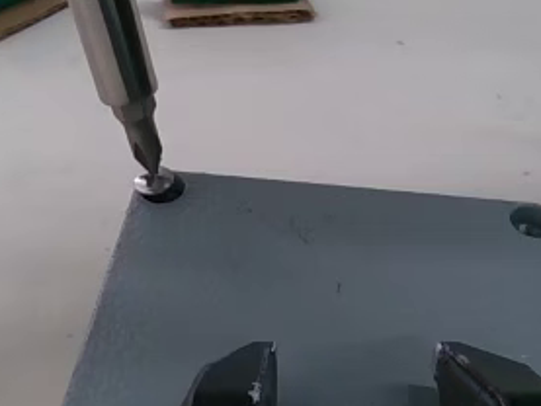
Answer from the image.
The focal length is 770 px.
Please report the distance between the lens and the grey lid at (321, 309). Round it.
The camera is 11 centimeters from the grey lid at (321, 309).
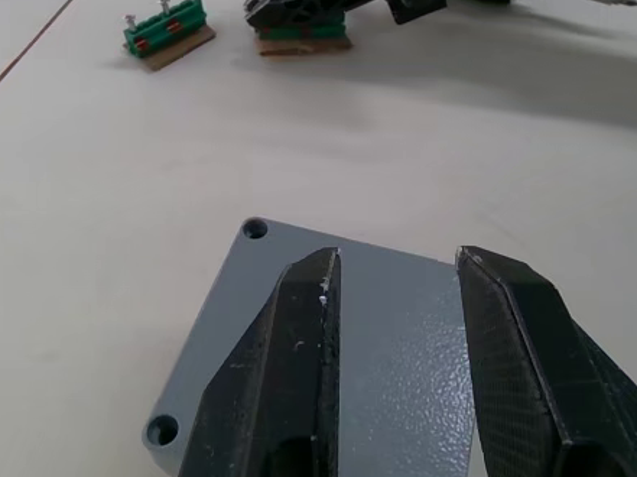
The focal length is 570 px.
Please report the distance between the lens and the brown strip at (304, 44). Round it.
The camera is 31 centimeters from the brown strip at (304, 44).
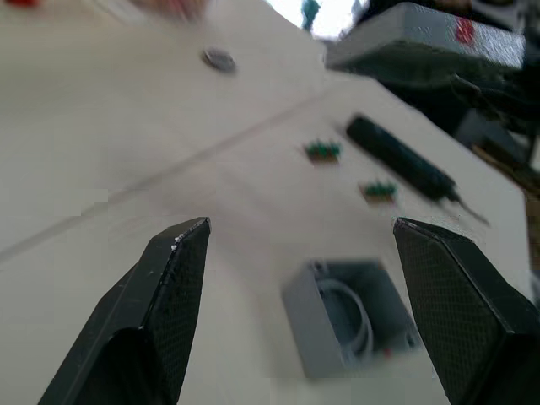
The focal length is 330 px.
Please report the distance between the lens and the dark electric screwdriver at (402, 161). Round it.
The camera is 44 centimeters from the dark electric screwdriver at (402, 161).
